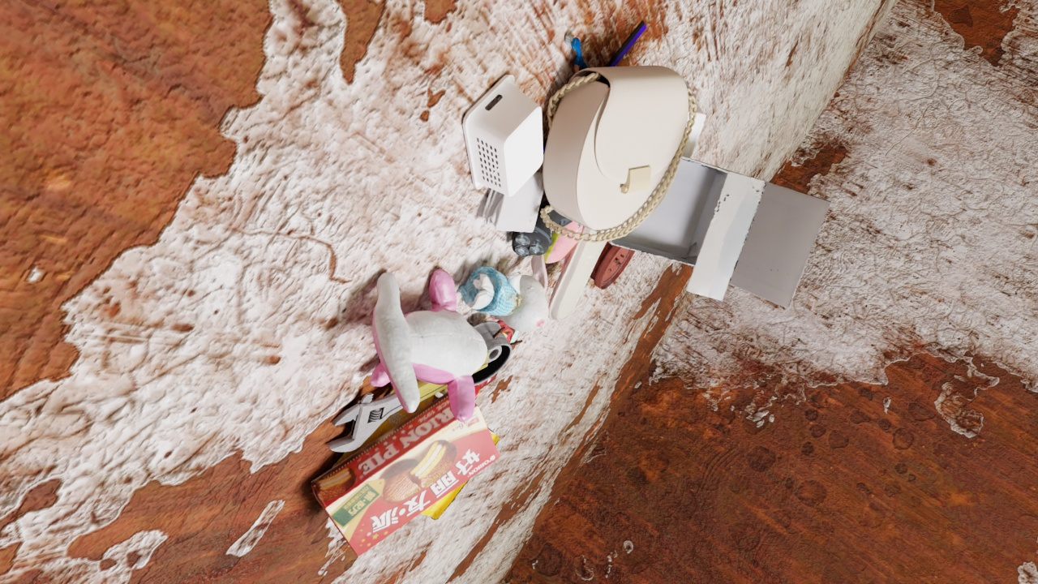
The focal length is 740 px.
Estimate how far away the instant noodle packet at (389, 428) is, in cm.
107.6
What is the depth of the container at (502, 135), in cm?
81.9
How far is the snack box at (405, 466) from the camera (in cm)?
100.6
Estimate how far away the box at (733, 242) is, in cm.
112.7
